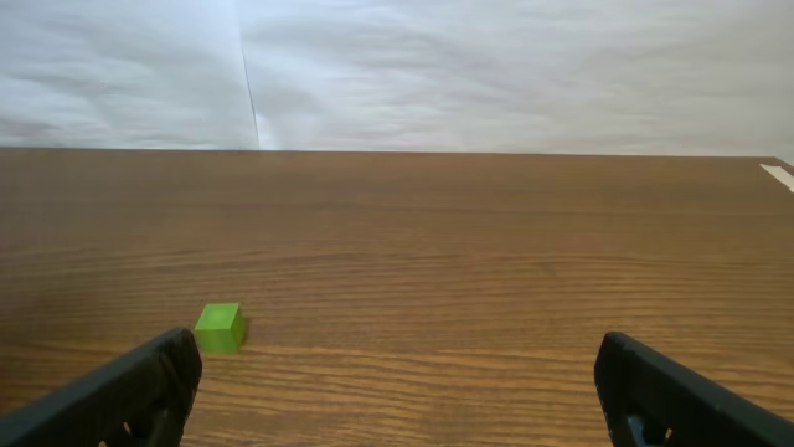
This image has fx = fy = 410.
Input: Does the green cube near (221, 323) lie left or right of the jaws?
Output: left
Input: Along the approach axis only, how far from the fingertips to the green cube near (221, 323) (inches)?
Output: 5.2
